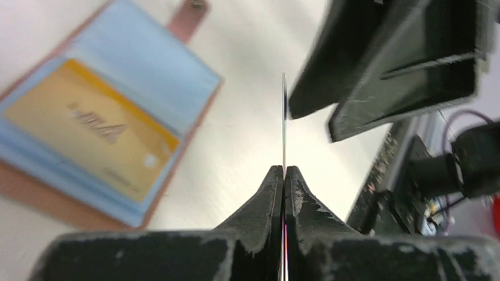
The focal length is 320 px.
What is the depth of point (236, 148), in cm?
28.1
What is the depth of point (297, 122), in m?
0.351
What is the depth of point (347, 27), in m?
0.189
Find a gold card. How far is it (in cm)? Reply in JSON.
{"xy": [72, 112], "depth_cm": 18.9}
